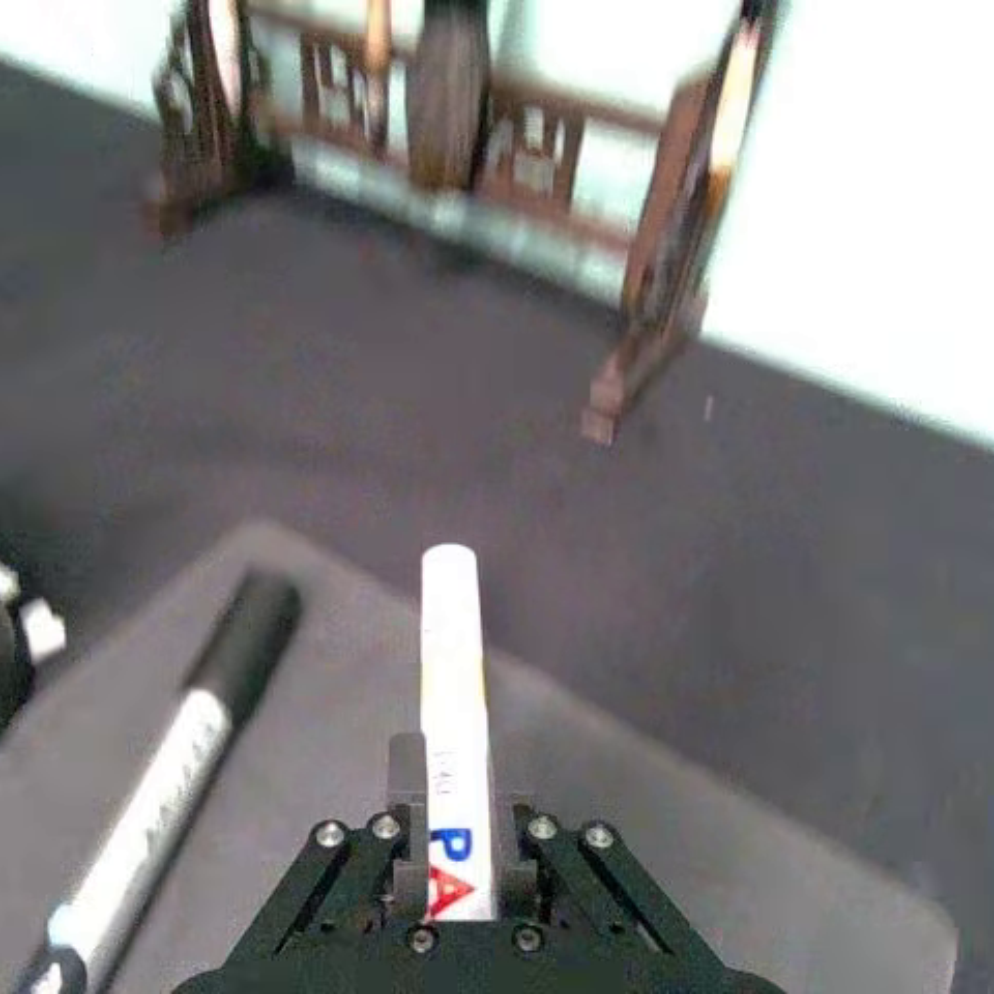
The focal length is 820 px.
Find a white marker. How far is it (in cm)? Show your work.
Position in the image: (454, 713)
Edges: (425, 733), (487, 731)
Size in pixels = √((487 - 425)² + (733 - 731)²) = 62 px
Real size ≈ 1.2 cm
Distance from the camera = focal length × real size / size in pixels = 820 × 1.2 / 62 = 15.9 cm
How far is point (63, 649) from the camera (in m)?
0.242
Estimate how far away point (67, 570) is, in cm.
26.3
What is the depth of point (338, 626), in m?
0.251
